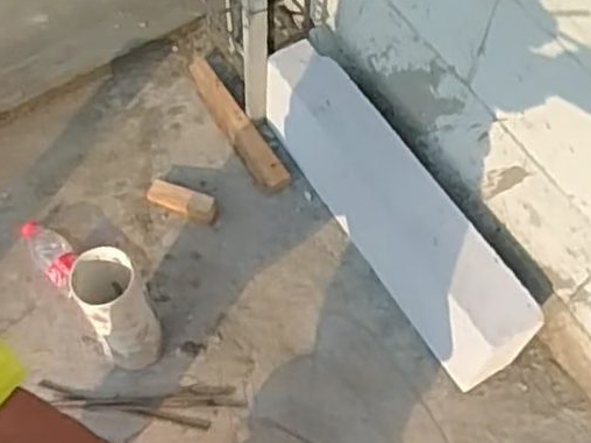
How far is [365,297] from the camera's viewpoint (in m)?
1.400

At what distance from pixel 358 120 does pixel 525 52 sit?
15.99 inches

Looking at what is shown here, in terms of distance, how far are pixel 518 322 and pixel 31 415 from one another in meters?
0.941

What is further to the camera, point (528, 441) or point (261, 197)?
point (261, 197)

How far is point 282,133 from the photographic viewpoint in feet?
4.911

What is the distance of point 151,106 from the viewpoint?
1590mm

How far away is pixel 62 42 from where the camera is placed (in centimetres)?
161.9

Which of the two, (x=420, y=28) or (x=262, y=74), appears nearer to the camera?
(x=420, y=28)

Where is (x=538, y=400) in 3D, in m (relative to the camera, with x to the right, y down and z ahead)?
(0.379, 0.277, 1.325)

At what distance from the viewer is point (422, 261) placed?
4.454 ft

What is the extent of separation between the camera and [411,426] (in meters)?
1.304

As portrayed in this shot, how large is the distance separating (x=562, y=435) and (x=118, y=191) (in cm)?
85.8

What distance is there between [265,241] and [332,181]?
0.160m

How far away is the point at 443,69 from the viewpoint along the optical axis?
118.7 centimetres

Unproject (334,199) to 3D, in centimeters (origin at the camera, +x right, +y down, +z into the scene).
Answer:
(6.8, -4.3, 143.8)

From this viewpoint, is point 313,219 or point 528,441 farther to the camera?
point 313,219

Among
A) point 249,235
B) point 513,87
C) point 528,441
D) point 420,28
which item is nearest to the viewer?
point 513,87

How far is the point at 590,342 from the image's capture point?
1230mm

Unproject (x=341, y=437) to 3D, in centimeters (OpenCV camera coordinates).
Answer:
(6.9, 33.5, 130.6)

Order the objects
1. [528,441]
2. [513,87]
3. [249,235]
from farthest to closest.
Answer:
[249,235] > [528,441] > [513,87]

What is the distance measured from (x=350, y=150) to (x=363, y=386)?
391mm

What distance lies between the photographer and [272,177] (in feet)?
4.901

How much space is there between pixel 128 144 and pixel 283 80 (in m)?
0.366
